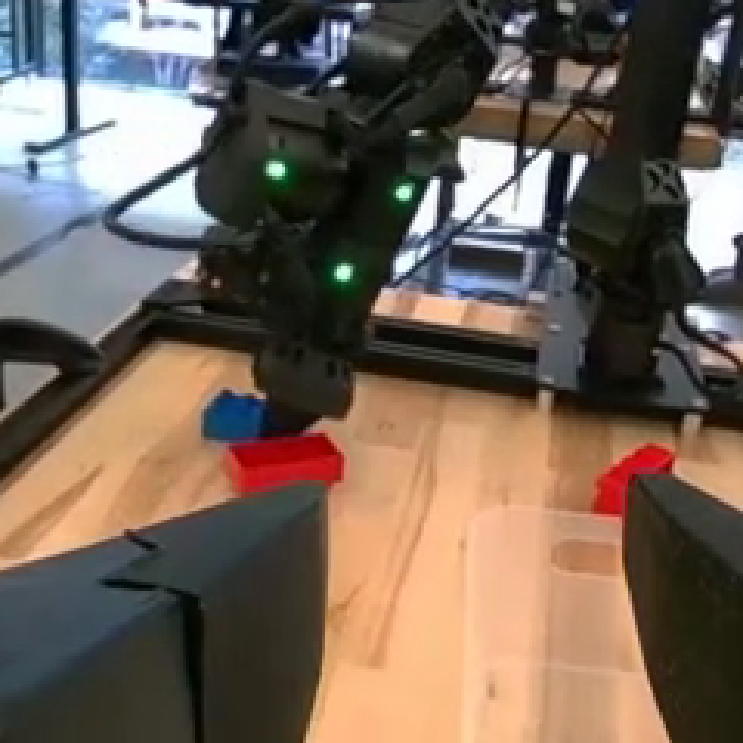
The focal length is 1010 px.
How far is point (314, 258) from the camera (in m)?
0.60
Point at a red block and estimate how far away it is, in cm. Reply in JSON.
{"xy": [317, 456], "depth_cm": 61.9}
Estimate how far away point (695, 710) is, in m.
0.09
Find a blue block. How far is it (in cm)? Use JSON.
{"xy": [233, 416], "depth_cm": 66.0}
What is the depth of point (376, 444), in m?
0.68
